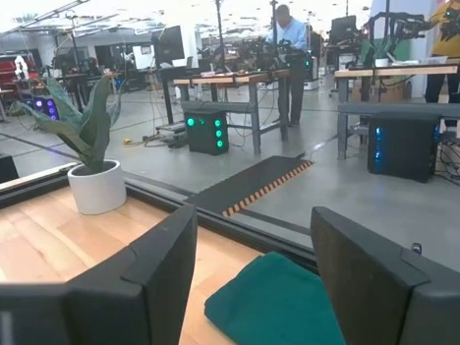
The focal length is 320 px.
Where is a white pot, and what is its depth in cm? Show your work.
Pixel: (99, 191)
Edge pixels: (73, 192), (124, 182)
Size in pixels = √((124 − 73)² + (192 − 182)²) = 52 px
Real size ≈ 9.0 cm
Depth = focal length × real size / size in pixels = 320 × 9.0 / 52 = 55.4 cm
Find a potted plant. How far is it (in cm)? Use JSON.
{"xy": [82, 128], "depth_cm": 53.2}
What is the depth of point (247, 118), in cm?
396.4
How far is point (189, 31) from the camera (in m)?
4.709
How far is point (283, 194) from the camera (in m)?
2.655
